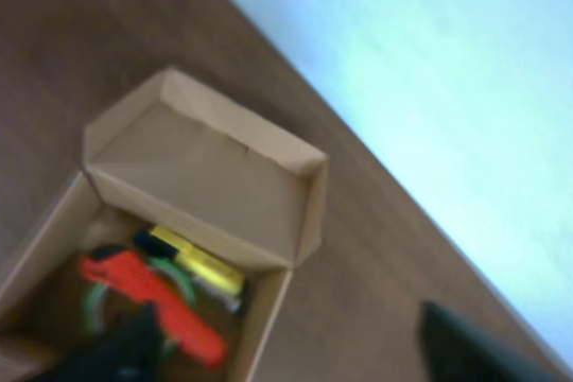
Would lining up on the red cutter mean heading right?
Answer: No
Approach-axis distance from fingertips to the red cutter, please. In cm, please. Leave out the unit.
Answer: 16.7
